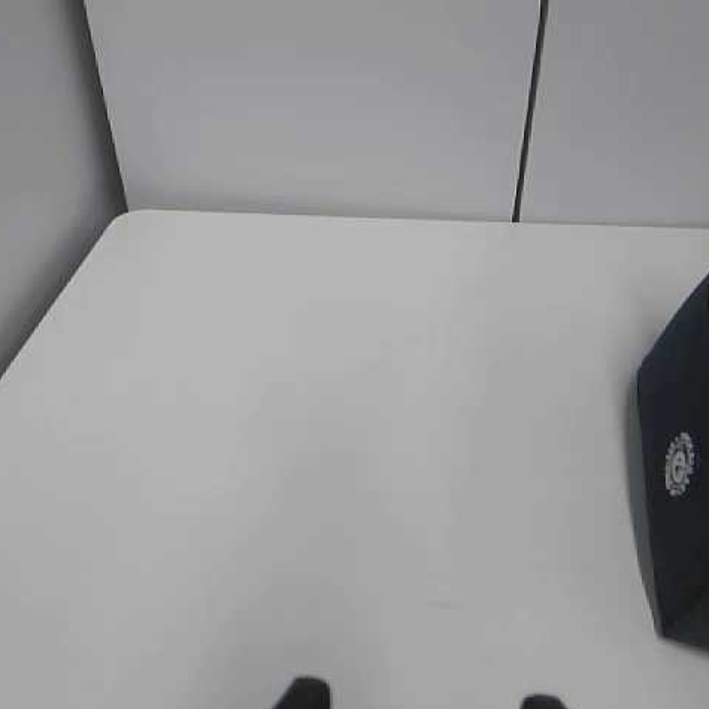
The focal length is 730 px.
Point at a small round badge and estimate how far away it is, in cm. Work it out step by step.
Position in the image: (678, 464)
Edges: (679, 433), (679, 496)
Span in pixels = 496 - 433 = 63 px
Real span ≈ 3.7 cm
Depth = focal length × real span / span in pixels = 730 × 3.7 / 63 = 42.9 cm
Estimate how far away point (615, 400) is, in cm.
50.8
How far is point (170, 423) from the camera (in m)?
0.487
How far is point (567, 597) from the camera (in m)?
0.399
